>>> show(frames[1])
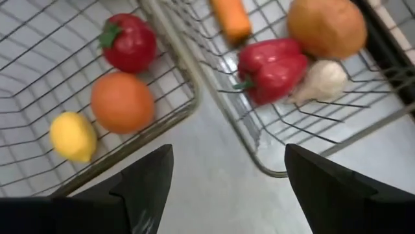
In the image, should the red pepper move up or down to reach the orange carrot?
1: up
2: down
1
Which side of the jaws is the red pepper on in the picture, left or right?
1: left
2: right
2
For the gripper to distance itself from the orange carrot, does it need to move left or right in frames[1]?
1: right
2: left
2
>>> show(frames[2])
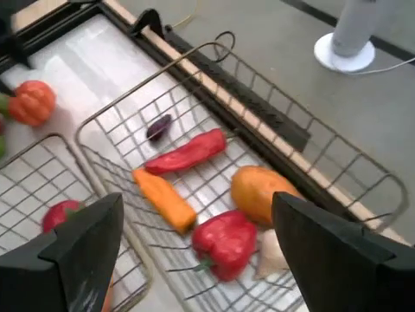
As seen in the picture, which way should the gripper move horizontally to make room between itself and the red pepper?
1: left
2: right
1
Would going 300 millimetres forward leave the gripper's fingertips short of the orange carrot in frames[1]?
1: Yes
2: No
2
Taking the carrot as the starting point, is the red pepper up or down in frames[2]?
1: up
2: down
1
